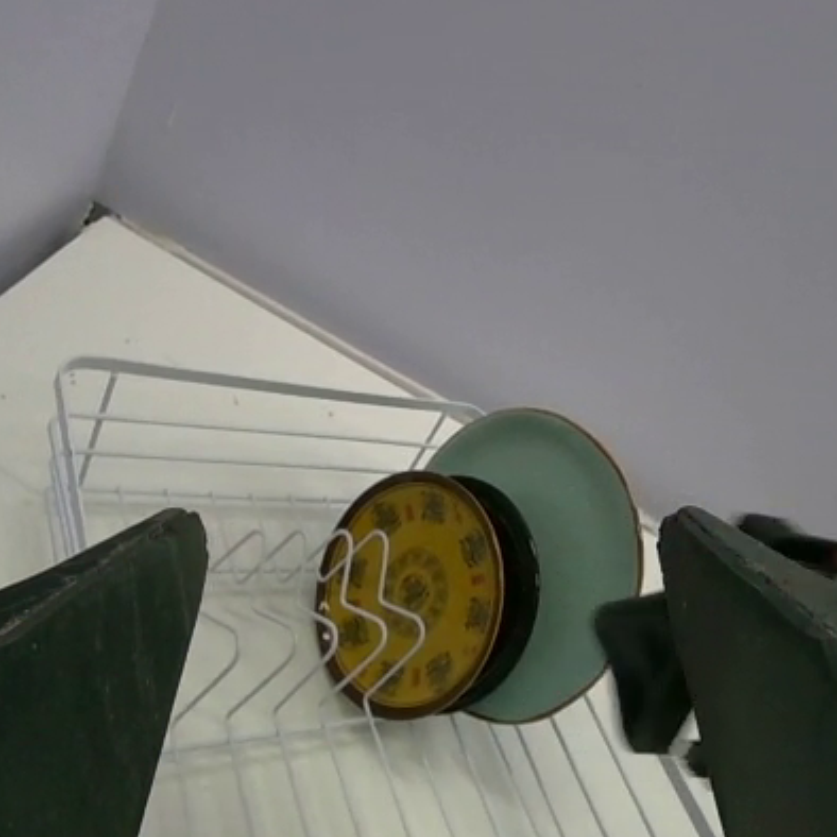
lateral delta fingertips to the green plate near column 585, row 519
Round it. Answer in a sentence. -> The off-center distance of the green plate near column 585, row 519 from the gripper centerline is 8 cm to the right.
Is the yellow plate near column 419, row 593 less than 67 cm from the gripper's fingertips? (yes/no) -> yes
What's the remaining forward stroke to the green plate near column 585, row 519? Round it. Answer in a sentence. -> Depth-wise, along the approach, the green plate near column 585, row 519 lies in front of the fingers by 19 cm.
